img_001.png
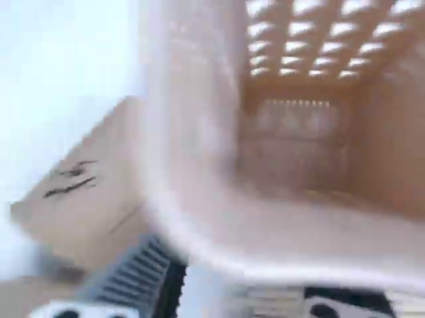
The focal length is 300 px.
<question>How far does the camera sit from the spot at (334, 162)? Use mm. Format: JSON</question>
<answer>{"answer_mm": 192}</answer>
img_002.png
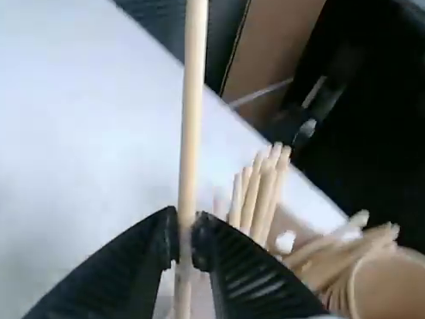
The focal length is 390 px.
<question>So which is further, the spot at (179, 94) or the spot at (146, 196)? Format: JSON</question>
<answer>{"answer": "spot at (179, 94)"}</answer>
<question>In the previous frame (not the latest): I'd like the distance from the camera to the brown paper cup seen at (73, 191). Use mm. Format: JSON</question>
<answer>{"answer_mm": 148}</answer>
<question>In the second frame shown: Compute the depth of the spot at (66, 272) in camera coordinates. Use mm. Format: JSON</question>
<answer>{"answer_mm": 329}</answer>
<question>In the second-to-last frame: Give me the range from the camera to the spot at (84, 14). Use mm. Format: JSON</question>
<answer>{"answer_mm": 247}</answer>
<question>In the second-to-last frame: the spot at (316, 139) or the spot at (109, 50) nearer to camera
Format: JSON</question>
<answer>{"answer": "spot at (316, 139)"}</answer>
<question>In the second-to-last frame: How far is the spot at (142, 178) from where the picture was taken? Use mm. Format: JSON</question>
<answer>{"answer_mm": 153}</answer>
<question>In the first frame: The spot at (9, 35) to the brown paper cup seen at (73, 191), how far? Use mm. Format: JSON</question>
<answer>{"answer_mm": 193}</answer>
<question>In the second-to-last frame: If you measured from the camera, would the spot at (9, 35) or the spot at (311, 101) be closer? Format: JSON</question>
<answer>{"answer": "spot at (311, 101)"}</answer>
